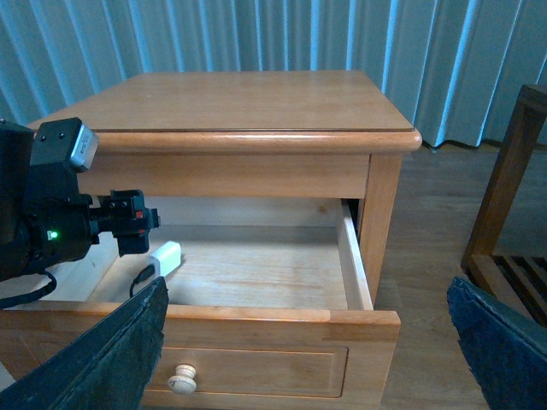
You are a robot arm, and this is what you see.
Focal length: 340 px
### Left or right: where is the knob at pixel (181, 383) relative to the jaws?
left

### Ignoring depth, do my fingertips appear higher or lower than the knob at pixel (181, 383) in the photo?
higher

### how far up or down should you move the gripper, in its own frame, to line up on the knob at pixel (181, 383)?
down: 20.8 cm

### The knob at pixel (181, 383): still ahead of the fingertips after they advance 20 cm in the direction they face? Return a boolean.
false

